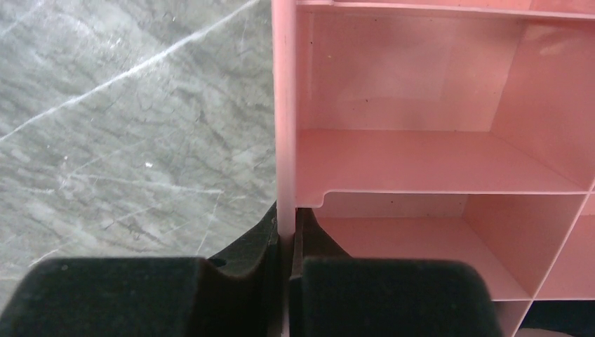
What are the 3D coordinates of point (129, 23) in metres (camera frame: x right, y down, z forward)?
(-0.085, -0.070, 0.147)

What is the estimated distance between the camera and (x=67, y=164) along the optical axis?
0.181 metres

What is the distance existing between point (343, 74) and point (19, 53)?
0.539 ft

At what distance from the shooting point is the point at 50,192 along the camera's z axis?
190 millimetres

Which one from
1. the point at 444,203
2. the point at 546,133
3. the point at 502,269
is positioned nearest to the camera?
the point at 546,133

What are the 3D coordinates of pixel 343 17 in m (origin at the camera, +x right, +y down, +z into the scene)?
(0.020, -0.073, 0.147)

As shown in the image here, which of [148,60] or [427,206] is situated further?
[427,206]

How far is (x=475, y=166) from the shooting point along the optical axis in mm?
142

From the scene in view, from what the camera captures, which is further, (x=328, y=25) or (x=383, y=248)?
(x=383, y=248)

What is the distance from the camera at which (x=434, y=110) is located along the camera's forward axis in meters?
0.169

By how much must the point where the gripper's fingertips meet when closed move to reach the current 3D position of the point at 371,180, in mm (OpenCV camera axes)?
(35, -13, -19)

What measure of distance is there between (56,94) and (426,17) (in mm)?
196

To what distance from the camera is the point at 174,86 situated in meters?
0.161

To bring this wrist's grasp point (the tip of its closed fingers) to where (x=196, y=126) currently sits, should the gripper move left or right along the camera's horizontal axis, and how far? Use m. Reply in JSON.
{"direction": "left", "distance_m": 0.055}

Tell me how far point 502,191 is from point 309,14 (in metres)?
0.117

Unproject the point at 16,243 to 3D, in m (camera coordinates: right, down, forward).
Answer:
(-0.198, 0.053, 0.209)

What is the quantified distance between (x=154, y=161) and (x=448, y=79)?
173 mm

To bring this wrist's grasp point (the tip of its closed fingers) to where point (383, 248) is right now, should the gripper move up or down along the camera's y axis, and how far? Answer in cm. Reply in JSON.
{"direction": "down", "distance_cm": 2.8}

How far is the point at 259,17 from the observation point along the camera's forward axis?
14.7 cm

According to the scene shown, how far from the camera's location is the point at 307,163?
0.463 feet

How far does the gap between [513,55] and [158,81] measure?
0.186 m

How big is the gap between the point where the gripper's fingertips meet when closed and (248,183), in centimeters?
5.1

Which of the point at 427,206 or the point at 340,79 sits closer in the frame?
the point at 340,79

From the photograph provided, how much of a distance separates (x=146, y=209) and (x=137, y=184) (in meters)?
0.019

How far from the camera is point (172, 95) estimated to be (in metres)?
0.164

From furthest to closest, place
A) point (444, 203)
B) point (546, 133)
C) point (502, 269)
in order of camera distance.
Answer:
point (444, 203)
point (502, 269)
point (546, 133)

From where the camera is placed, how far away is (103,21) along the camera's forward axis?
0.479 ft
